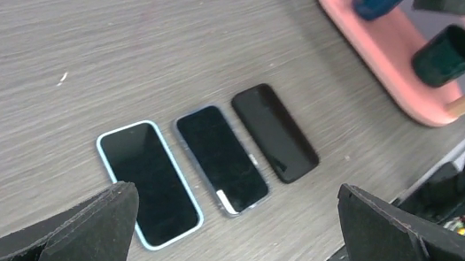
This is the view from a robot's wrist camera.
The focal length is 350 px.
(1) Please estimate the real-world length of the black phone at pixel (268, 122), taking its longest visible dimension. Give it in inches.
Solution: 5.9 in.
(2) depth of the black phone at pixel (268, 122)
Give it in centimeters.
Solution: 51.1 cm.
